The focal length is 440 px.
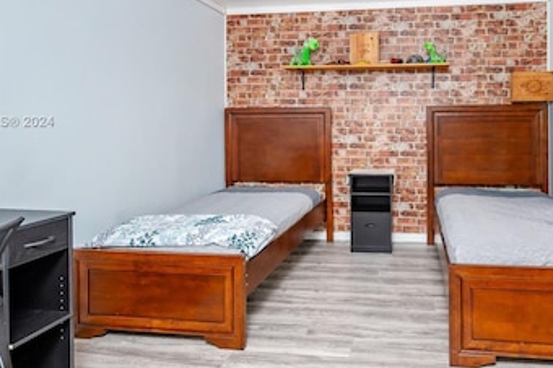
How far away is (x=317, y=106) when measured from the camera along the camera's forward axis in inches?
181

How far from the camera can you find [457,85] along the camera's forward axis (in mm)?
4101

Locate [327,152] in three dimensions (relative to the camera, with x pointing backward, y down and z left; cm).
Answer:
(-459, -35, -57)

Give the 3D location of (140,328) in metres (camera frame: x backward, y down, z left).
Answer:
(-2.80, 0.77, 0.71)

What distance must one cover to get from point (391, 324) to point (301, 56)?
2.79m

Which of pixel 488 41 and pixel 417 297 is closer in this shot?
pixel 417 297

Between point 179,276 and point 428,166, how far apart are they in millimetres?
2666

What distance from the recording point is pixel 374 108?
14.5 feet

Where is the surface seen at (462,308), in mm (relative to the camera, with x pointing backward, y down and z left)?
(-2191, 631, -959)

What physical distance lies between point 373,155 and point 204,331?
2.53 meters

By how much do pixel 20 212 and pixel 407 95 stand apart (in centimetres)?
335

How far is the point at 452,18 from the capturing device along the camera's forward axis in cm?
401

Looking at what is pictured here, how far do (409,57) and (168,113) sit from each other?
230cm

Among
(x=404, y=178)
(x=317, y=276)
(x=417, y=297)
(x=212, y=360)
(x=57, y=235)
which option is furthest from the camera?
(x=404, y=178)

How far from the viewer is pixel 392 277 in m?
3.51

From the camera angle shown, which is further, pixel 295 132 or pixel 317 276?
pixel 295 132

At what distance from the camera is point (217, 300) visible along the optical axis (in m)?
2.63

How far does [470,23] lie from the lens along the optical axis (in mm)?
3960

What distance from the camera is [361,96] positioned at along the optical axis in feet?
14.6

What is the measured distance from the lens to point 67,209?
3000 mm

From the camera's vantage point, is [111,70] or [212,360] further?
[111,70]

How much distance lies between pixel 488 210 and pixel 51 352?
2.64 meters

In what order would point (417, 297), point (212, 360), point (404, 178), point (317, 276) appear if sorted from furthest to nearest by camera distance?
point (404, 178) > point (317, 276) > point (417, 297) > point (212, 360)
